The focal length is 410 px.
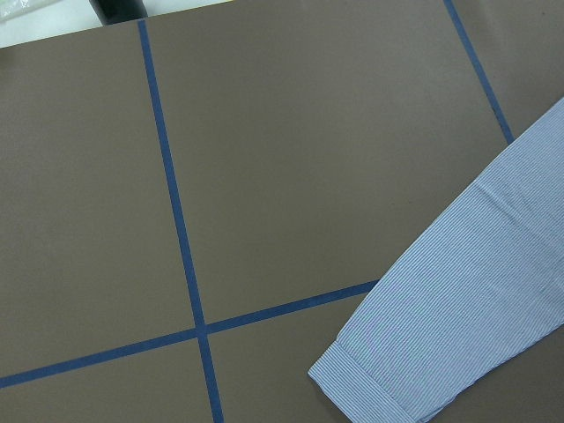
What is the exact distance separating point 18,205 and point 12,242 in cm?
4.2

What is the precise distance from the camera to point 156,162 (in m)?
0.48

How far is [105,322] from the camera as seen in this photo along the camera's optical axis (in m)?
0.43

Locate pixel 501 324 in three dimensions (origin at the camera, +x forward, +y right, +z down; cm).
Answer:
(42.9, 23.0, 11.6)

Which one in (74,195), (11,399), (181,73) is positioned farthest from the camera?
(181,73)

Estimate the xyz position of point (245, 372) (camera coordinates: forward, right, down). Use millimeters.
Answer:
(415, -37, 161)

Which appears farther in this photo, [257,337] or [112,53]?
[112,53]

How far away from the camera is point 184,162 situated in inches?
18.75

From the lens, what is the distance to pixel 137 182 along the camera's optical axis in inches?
18.44

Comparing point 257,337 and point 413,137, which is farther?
point 413,137

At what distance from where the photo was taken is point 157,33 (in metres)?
0.52

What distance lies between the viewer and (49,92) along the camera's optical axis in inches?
19.60

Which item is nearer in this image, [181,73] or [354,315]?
[354,315]

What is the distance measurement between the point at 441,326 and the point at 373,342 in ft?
0.24

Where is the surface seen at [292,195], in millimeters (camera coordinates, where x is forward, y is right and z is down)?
(467, 11, -21)

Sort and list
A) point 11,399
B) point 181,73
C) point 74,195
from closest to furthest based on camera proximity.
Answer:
1. point 11,399
2. point 74,195
3. point 181,73

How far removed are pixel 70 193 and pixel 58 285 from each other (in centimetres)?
10.3

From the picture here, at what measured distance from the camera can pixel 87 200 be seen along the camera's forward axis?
46.2 centimetres

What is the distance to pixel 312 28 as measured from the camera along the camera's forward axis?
0.53 meters

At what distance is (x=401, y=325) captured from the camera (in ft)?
1.40

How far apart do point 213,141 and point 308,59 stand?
0.530 feet

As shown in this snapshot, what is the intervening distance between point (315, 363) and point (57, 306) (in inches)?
10.82

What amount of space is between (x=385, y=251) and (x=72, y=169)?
1.205 feet
